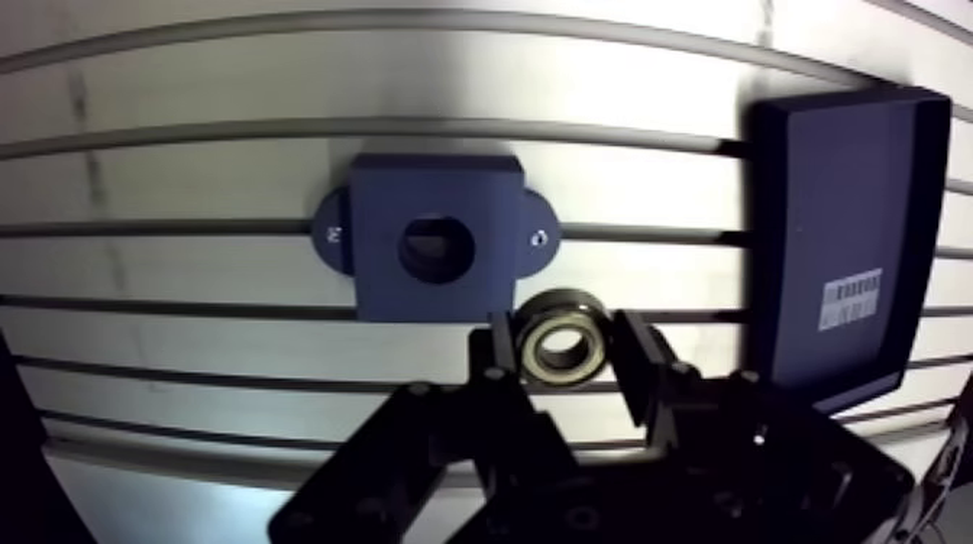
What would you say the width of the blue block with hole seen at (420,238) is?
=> ~78 mm
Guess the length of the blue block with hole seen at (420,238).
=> ~116 mm
